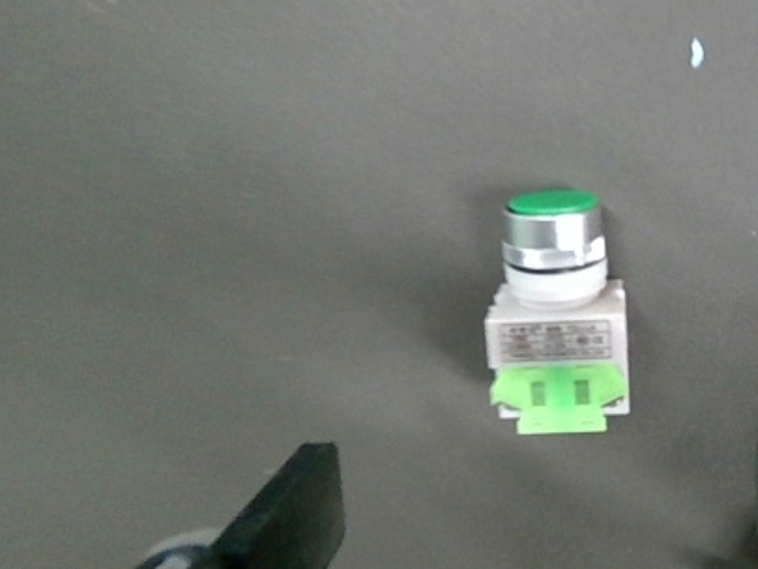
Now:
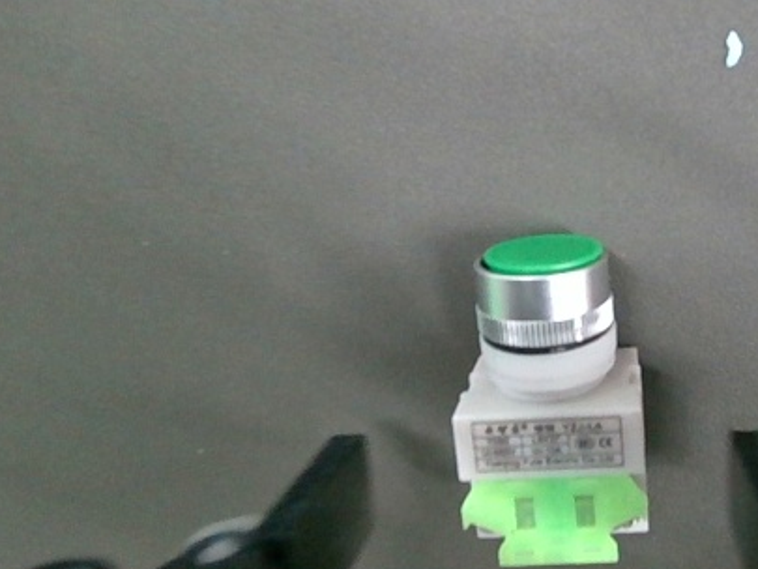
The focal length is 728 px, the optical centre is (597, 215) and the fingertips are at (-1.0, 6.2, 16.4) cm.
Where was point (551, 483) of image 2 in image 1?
[557, 371]
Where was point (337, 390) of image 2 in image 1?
[391, 307]
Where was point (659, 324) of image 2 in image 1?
[639, 260]
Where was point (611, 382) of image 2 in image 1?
[602, 299]
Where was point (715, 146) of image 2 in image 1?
[683, 126]
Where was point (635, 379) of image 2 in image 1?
[620, 299]
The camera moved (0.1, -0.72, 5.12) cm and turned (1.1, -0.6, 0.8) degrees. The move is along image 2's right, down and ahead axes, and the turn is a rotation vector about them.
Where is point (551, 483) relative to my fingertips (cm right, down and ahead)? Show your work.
Same point in image 1: (557, 371)
Lens distortion: small
With the camera's turn undone = (557, 371) rotated by (-1.1, 0.6, -0.8) degrees = (567, 386)
Shift in y = 386 - 483 = -97 px
Pixels from centre = 386 - 215 = 171 px
Depth = (focal length · move down - pixels from centre · move ahead) / shift = (728 · (-0.72) - 171 · 5.12) / (-97) = (-524.16 - 875.52) / (-97) = -1399.68 / (-97) = 14.4 cm
Right of the camera = (x - centre x) · depth / focal length = (551 - 597) · 14.4 / 728 = -0.9 cm
Down from the camera = (y - centre y) · depth / focal length = (483 - 215) · 14.4 / 728 = 5.3 cm
Offset = (right, down, depth) - fingertips = (-0.9, 5.3, 14.4) - (-1.0, 6.2, 16.4) = (0.1, -0.9, -2.0) cm
Between the fingers? maybe
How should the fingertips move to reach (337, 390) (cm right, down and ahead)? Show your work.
Same point in image 1: (391, 307)
Lens distortion: small
With the camera's turn undone = (391, 307) rotated by (-1.1, 0.6, -0.8) degrees = (400, 324)
Shift in y = 324 - 390 = -66 px
Pixels from centre = 324 - 215 = 109 px
Depth = (focal length · move down - pixels from centre · move ahead) / shift = (728 · (-0.72) - 109 · 5.12) / (-66) = (-524.16 - 558.08) / (-66) = -1082.24 / (-66) = 16.4 cm
Right of the camera = (x - centre x) · depth / focal length = (337 - 597) · 16.4 / 728 = -5.9 cm
Down from the camera = (y - centre y) · depth / focal length = (390 - 215) · 16.4 / 728 = 3.9 cm
Offset = (right, down, depth) - fingertips = (-5.9, 3.9, 16.4) - (-1.0, 6.2, 16.4) = (-4.9, -2.3, 0.0) cm
Between the fingers? no
